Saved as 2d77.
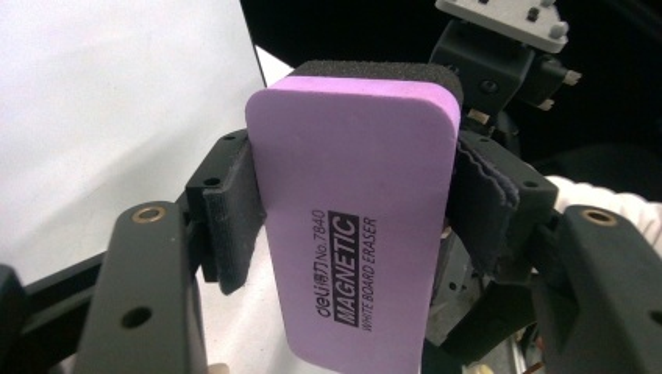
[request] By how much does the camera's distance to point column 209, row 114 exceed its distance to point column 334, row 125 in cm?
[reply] 15.7
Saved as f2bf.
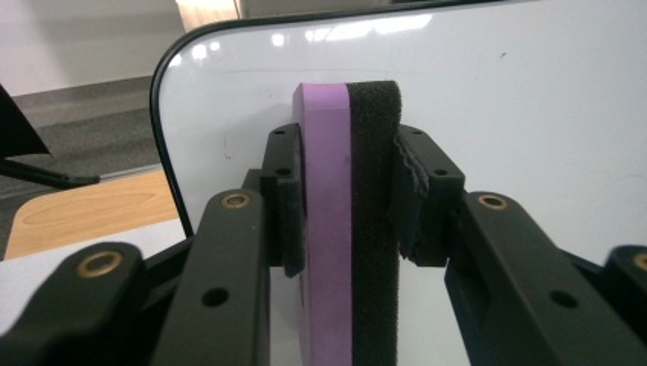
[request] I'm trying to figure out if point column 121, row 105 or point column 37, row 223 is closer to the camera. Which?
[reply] point column 37, row 223
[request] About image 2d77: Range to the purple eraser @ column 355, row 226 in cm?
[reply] 9.6
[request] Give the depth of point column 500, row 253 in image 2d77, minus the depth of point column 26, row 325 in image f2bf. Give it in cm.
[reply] 3.2
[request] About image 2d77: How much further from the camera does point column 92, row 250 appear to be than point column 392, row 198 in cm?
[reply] 7.1
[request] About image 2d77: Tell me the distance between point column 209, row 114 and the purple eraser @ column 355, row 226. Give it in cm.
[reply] 18.5
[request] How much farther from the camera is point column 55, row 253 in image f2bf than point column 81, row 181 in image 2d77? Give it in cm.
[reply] 17.4
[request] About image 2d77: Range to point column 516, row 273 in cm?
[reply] 8.3
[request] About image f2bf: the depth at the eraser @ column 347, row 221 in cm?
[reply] 10.4
